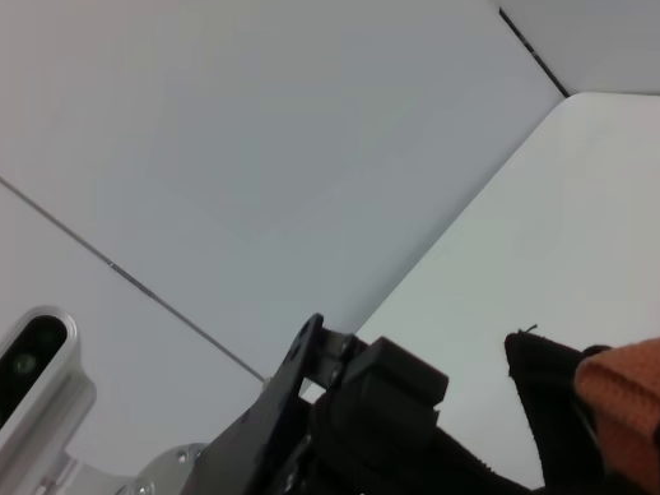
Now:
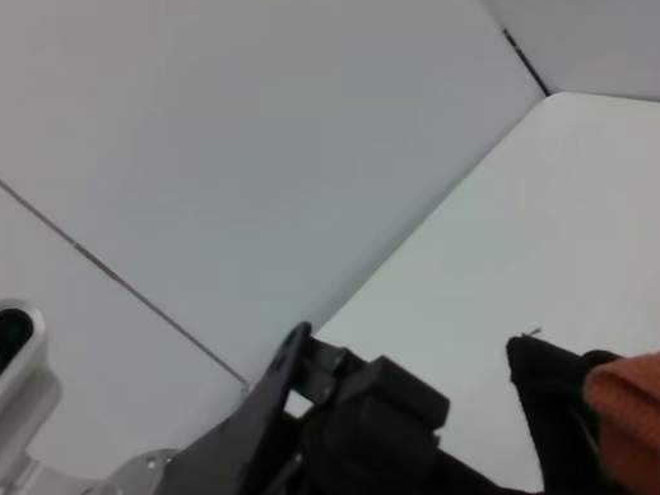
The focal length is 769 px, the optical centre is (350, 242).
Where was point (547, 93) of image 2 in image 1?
[566, 95]
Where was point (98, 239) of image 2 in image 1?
[130, 255]
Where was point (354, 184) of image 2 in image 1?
[377, 192]
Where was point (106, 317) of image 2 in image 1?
[140, 331]
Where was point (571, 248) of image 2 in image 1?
[591, 245]
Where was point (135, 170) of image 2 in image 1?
[163, 187]
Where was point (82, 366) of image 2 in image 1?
[118, 380]
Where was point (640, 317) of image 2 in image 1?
out of view
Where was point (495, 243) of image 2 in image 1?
[516, 244]
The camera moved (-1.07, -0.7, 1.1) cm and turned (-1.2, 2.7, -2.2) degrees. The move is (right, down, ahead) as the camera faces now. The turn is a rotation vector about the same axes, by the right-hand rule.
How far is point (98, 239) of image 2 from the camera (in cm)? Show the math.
Match in image 1: (130, 255)
Lens distortion: small
Without the rotation = (130, 255) rotated by (1.2, -2.7, 2.2) degrees = (90, 230)
Disparity in y = 230 - 239 = -9 px, too small to triangulate
Depth by eye ~ 62.0 cm
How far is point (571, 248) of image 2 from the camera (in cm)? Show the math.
Match in image 1: (591, 245)
Lens distortion: small
Without the rotation = (591, 245) rotated by (1.2, -2.7, 2.2) degrees = (552, 237)
Disparity in x = 552 - 571 = -19 px
Pixels from centre = 552 - 350 = 202 px
Depth = (focal length * move right - pixels from centre * move ahead) / disparity = (769 * (-1.07) - 202 * 1.1) / (-19) = (-822.83 - 222.2) / (-19) = -1045.03 / (-19) = 55.0 cm
